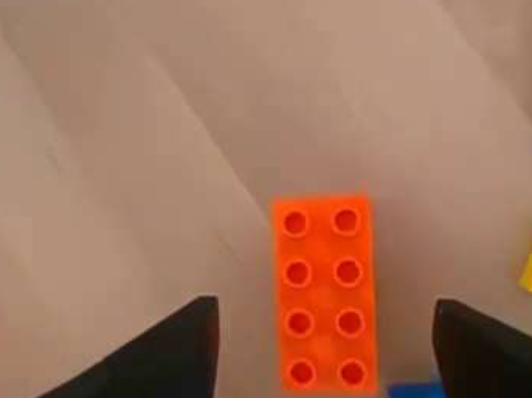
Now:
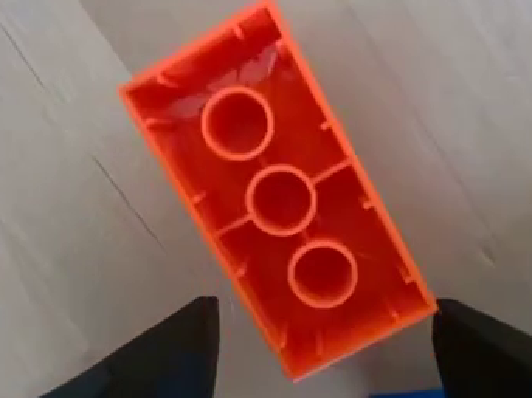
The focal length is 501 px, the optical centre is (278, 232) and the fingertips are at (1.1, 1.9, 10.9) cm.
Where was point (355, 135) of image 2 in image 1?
[384, 221]
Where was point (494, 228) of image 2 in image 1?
[464, 269]
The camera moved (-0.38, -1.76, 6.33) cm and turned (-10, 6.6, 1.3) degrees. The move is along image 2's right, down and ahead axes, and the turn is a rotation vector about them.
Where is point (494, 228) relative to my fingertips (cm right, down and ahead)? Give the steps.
In image 1: (464, 269)
Lens distortion: small
With the camera's turn undone = (464, 269) rotated by (10, -6.6, -1.3) degrees = (401, 178)
Parallax in x = 401 - 494 = -93 px
Pixels from centre = 401 - 278 = 123 px
Depth = (focal length * move right - pixels from centre * move ahead) / parallax = (501 * (-0.38) - 123 * 6.33) / (-93) = (-190.38 - 778.59) / (-93) = -968.97 / (-93) = 10.4 cm
Right of the camera = (x - centre x) * depth / focal length = (494 - 278) * 10.4 / 501 = 4.5 cm
Down from the camera = (y - centre y) * depth / focal length = (228 - 232) * 10.4 / 501 = -0.1 cm
From the fingertips = (right, down, depth) - fingertips = (4.5, -0.1, 10.4) - (1.1, 1.9, 10.9) = (3.4, -2.0, -0.5) cm
Between the fingers? no
